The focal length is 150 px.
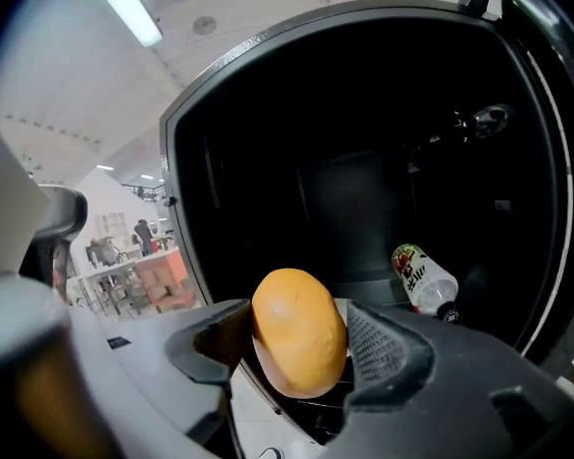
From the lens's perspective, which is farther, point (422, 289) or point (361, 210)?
point (361, 210)

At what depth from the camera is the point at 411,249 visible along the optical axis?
27.0cm

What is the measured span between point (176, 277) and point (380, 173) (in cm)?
226.9

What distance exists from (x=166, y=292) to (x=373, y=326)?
2.62 meters

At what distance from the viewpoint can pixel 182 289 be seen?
177.0 centimetres

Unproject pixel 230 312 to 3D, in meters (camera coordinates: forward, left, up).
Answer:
(0.085, 0.035, -0.051)

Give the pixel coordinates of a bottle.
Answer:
(424, 280)

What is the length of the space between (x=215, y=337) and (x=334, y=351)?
7.6 centimetres

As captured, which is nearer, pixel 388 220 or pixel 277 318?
pixel 277 318

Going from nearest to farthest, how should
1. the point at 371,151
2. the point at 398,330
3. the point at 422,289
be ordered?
the point at 398,330, the point at 422,289, the point at 371,151

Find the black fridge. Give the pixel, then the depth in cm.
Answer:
(374, 169), 30.8 cm

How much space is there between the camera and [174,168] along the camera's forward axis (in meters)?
0.14

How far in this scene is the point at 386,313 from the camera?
0.242 ft

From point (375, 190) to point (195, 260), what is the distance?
1.217 ft

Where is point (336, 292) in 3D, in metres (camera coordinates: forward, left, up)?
(0.403, -0.139, -0.179)

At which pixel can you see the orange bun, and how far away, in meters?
(296, 332), 0.088 meters

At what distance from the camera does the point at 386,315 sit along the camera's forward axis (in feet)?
0.23

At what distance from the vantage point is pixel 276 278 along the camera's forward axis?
10.6cm

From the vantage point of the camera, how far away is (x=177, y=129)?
131mm

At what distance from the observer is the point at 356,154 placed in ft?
1.03
